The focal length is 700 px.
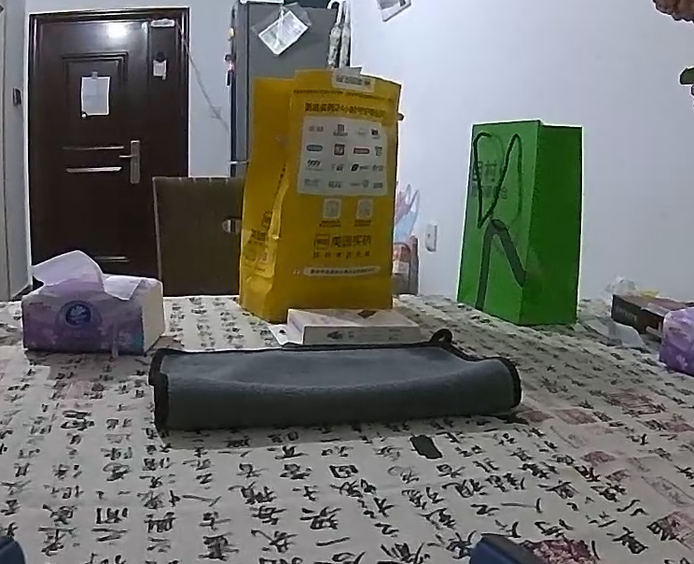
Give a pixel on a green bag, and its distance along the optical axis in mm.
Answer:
[524, 220], 916 mm

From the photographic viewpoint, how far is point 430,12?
7.655ft

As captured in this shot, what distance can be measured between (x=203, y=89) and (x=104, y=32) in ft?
2.88

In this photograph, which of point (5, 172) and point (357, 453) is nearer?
point (357, 453)

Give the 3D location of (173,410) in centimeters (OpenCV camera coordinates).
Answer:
(-12.5, 9.1, 48.4)

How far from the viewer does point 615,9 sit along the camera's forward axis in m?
1.31

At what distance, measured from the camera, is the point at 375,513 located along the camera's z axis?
0.38m

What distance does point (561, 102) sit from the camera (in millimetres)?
1554

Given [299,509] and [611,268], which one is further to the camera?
[611,268]

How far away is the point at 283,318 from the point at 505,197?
35.4 cm

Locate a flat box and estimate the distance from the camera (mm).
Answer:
[347,328], 756 mm

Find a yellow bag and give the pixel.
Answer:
(319, 197)

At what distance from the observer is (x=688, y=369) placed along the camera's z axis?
0.71 metres

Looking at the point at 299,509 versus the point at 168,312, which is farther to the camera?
the point at 168,312

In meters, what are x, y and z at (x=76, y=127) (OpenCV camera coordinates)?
(-1.928, -1.168, 4.728)

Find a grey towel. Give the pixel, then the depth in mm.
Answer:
[333, 384], 568 mm

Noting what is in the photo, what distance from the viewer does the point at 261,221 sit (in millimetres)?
906

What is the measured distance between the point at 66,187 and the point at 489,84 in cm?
373.1

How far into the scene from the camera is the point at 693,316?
71.6 centimetres

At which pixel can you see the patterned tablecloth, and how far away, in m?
[160,496], 0.386 m

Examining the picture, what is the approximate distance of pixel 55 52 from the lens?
4663 mm

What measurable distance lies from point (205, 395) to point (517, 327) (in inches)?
20.98
